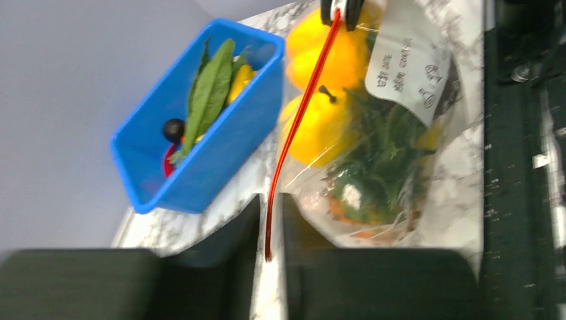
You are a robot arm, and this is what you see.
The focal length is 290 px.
Pixel (538,228) appears at a camera distance of 31.1 centimetres.
The range from the camera to pixel (452,14) is 49.2 centimetres.
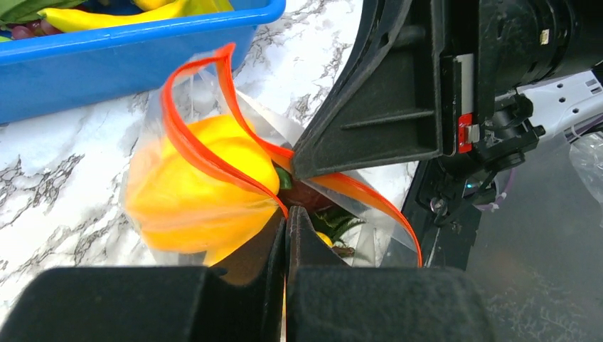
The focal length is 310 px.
Pixel (580,272) appears at a camera distance of 51.5 centimetres.
The range from the camera to pixel (401,134) is 16.7 centimetres.
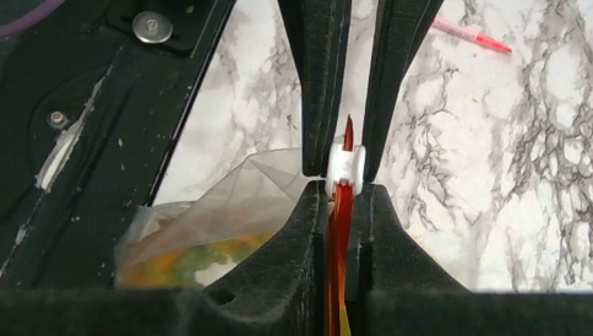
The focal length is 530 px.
Pixel (157,258) appears at a camera distance of 35.5 centimetres.
The range from the camera to pixel (471,96) is 49.6 centimetres.
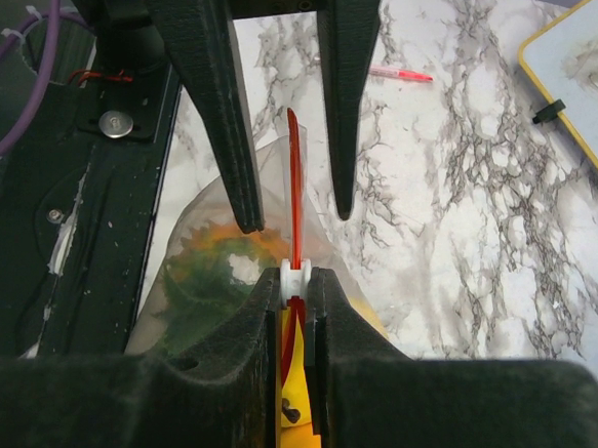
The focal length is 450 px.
Pixel (149,178) appears at a camera distance of 41.0 centimetres.
The range from the camera to pixel (329,340) is 8.4 centimetres.
